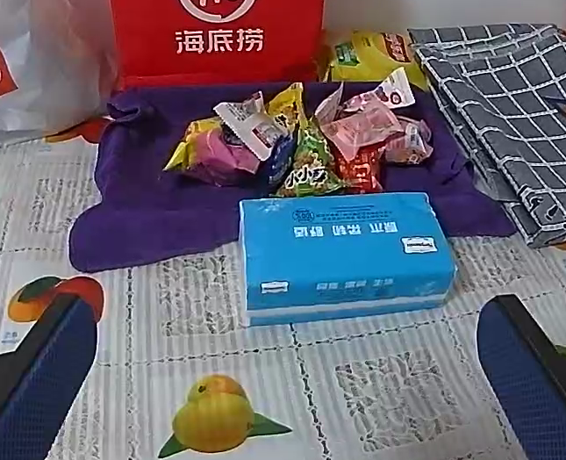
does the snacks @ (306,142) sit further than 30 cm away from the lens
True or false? True
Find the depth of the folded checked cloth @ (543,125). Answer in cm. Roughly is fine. Its depth is about 57 cm.
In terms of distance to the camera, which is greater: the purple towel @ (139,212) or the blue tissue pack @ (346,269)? The purple towel is the farther one.
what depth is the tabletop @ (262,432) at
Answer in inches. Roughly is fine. About 14 in from the camera.
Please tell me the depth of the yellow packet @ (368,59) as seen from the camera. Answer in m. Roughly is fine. Close to 0.63 m.
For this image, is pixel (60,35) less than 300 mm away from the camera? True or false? False
